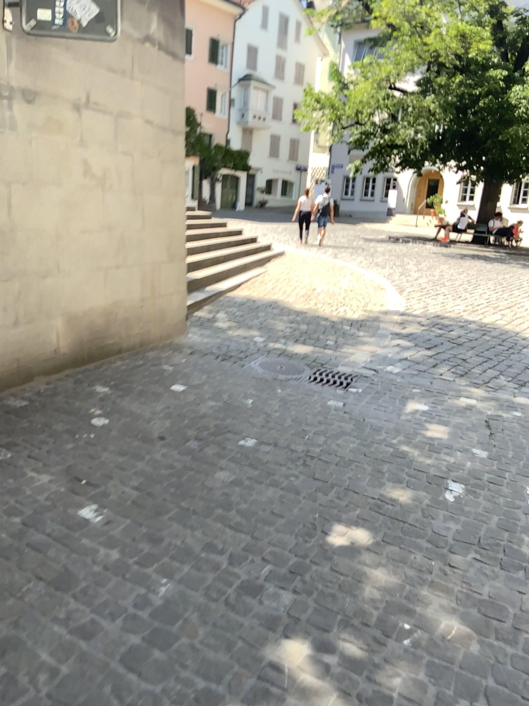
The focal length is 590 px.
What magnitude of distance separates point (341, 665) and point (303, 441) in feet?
5.69

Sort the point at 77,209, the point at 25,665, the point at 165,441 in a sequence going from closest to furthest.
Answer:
the point at 25,665
the point at 165,441
the point at 77,209

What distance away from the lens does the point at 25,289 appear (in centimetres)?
382

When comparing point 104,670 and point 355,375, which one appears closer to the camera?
point 104,670

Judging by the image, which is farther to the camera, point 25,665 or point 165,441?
point 165,441

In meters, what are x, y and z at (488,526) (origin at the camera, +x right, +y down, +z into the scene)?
(1.04, 0.82, 2.73)

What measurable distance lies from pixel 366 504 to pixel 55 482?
147 cm

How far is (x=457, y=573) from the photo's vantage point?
7.76 ft

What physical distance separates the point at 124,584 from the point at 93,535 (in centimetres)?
33

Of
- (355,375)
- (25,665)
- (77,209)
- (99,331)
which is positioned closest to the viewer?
(25,665)

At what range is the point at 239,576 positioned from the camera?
7.24 ft

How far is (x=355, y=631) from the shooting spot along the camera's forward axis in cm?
199

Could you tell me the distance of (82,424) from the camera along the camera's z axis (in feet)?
11.1

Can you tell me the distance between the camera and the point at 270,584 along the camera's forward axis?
2180 millimetres

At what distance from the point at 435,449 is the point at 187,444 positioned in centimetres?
149

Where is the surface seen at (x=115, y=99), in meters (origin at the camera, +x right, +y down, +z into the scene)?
(-1.14, -1.91, 4.46)

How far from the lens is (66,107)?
3.95 metres

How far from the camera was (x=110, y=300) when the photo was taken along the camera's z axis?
4.66 meters

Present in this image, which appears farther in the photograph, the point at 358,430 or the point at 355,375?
the point at 355,375

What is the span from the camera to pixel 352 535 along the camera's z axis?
256cm

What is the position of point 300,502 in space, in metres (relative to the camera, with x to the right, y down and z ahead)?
(0.17, 0.72, 2.79)

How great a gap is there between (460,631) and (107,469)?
1.73 metres

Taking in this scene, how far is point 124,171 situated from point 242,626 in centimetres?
375
